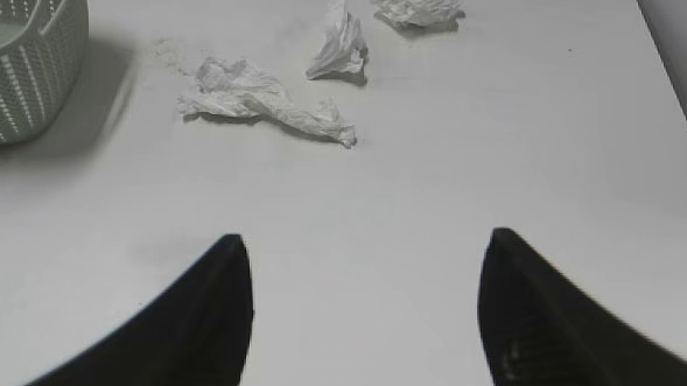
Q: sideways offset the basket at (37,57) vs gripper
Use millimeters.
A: 198 millimeters left
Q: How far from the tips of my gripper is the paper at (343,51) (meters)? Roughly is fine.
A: approx. 0.35 meters
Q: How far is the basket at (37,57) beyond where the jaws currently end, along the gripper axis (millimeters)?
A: approx. 253 millimeters
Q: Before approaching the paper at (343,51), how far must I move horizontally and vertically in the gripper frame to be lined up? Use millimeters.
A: 15 millimeters left / 37 millimeters down
